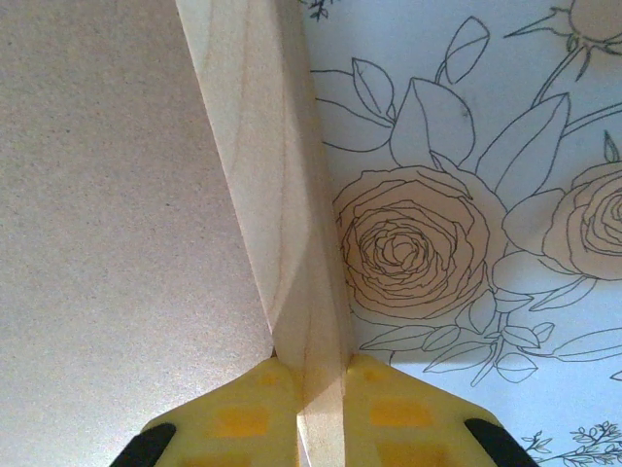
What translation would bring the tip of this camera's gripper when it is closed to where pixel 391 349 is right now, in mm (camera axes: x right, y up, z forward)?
(19, 6, 3)

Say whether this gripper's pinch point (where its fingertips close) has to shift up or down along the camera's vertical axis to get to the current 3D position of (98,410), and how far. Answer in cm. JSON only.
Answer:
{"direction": "down", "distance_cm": 2.9}

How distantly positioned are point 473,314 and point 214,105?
7.1 centimetres

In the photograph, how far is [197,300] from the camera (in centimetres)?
10.2

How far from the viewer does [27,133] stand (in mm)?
88

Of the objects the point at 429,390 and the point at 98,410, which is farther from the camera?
the point at 98,410

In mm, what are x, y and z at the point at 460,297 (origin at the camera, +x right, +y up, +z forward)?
(33, -14, 86)

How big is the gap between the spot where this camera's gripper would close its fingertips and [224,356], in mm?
32

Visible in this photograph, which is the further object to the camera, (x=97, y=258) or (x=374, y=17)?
(x=97, y=258)

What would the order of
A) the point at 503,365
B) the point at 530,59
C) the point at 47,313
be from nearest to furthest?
the point at 530,59 < the point at 503,365 < the point at 47,313

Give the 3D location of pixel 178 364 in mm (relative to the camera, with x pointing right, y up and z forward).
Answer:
(-42, -40, 116)

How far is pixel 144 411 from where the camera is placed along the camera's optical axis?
0.132 meters

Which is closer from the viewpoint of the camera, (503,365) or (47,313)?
(503,365)

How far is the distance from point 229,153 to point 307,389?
2.23 inches

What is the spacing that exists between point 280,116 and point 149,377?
0.100m

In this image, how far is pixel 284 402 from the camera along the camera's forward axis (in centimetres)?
7.0

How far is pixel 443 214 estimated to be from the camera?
3.05 inches

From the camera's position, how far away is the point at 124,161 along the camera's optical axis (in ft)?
0.280

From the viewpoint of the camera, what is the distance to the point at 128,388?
0.127 m

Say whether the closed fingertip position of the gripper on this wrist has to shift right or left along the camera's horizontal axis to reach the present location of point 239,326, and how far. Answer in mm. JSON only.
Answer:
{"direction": "left", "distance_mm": 21}

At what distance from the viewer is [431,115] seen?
69 mm

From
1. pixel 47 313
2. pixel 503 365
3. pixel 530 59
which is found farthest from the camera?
pixel 47 313

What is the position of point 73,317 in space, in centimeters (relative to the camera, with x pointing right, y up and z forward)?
(-7.4, -2.6, 11.6)

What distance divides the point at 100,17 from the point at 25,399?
0.146 m

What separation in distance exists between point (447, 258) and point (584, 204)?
27 millimetres

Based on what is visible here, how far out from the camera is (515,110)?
0.216ft

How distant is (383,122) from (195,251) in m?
0.054
